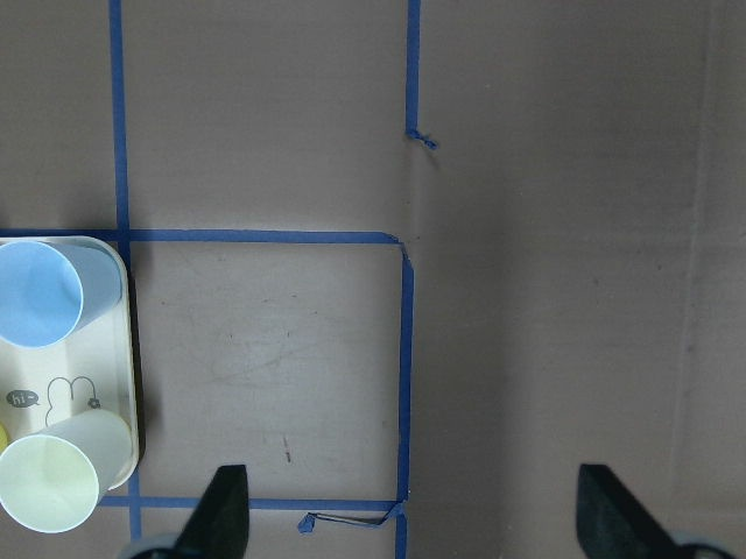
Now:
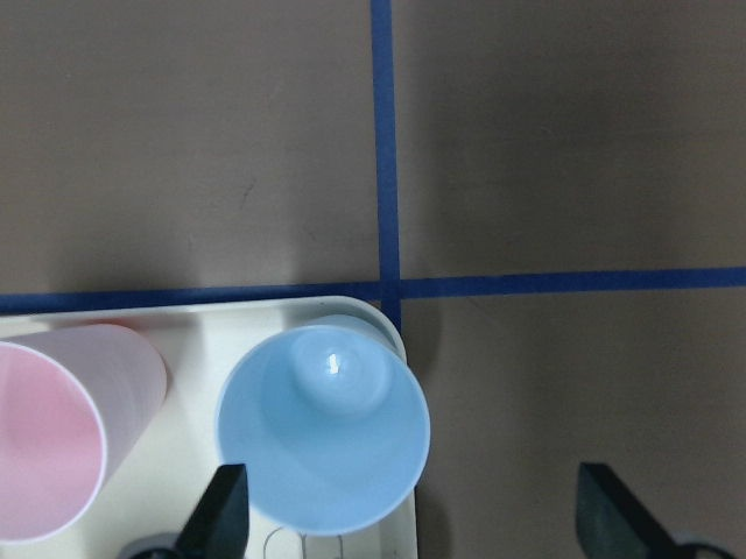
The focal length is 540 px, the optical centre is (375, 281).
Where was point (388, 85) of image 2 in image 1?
[122, 113]
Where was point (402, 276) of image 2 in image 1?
[131, 227]
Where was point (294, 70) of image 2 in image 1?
[66, 101]
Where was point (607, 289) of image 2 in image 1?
[253, 241]
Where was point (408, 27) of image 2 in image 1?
[133, 80]
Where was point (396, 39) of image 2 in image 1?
[126, 86]
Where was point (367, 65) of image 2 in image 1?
[109, 101]
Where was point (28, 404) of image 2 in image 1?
out of view
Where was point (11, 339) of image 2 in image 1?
out of view
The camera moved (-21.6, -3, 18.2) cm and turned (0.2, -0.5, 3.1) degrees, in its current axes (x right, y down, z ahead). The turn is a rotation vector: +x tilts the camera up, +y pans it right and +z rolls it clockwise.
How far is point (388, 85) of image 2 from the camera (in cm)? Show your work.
Match in image 1: (122, 113)
Lens distortion: small
Without the rotation = (122, 113) rotated by (-0.2, 0.5, -3.1) degrees = (119, 129)
Parallax in x = 119 - 388 = -269 px
Pixels from centre = 119 - 375 = -256 px
Depth = (focal length * move right - pixels from centre * move ahead) / parallax = (540 * (-21.6) - (-256) * 18.2) / (-269) = (-11664 - (-4659.2)) / (-269) = -7004.8 / (-269) = 26.0 cm
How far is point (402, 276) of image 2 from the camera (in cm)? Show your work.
Match in image 1: (131, 227)
Lens distortion: small
Without the rotation = (131, 227) rotated by (-0.2, 0.5, -3.1) degrees = (134, 242)
Parallax in x = 134 - 402 = -268 px
Pixels from centre = 134 - 375 = -241 px
Depth = (focal length * move right - pixels from centre * move ahead) / parallax = (540 * (-21.6) - (-241) * 18.2) / (-268) = (-11664 - (-4386.2)) / (-268) = -7277.8 / (-268) = 27.2 cm
